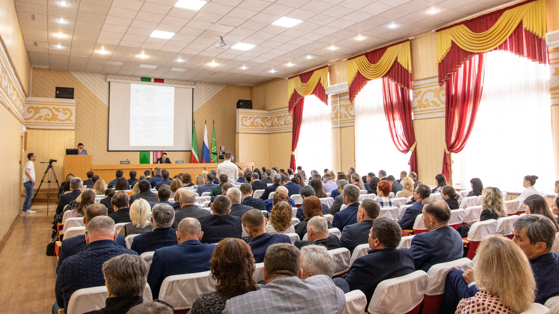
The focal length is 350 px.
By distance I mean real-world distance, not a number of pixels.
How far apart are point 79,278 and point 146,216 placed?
50.5 inches

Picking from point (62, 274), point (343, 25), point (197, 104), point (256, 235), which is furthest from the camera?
point (197, 104)

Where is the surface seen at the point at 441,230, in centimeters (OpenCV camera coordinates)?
(120, 55, 259)

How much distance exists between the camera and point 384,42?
9242mm

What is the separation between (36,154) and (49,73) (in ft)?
9.28

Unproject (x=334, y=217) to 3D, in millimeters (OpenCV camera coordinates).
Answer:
(597, 661, 3785)

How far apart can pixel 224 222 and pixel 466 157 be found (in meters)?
6.69

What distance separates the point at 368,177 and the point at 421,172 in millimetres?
2096

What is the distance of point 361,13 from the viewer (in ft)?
23.7

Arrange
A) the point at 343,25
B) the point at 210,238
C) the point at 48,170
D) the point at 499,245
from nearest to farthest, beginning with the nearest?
the point at 499,245
the point at 210,238
the point at 343,25
the point at 48,170

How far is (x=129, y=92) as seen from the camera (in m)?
12.7

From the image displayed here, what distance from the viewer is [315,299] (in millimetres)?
1398

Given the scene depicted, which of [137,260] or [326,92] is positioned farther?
[326,92]

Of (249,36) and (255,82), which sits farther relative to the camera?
(255,82)

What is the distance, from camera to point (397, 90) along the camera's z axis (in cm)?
923

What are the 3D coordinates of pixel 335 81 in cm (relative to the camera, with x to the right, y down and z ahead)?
(179, -241, 1111)

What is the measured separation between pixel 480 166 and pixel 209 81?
33.0 ft

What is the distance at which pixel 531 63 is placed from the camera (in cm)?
674

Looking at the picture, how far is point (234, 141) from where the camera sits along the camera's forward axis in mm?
14922

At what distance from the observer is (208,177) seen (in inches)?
262

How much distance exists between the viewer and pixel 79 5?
6609 mm

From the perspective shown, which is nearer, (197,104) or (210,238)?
(210,238)

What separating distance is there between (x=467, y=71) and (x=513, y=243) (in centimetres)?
724
